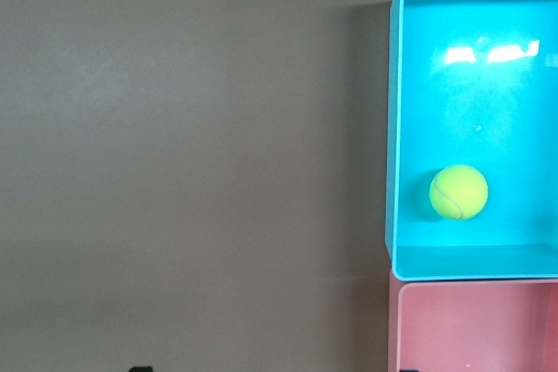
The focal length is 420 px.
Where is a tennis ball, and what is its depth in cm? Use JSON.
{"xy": [458, 194], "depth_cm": 46.9}
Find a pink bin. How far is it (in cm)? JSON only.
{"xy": [509, 354], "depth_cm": 58.0}
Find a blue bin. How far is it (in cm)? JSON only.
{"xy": [517, 63], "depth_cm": 49.7}
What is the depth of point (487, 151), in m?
0.520
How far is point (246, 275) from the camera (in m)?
0.556
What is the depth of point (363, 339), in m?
0.576
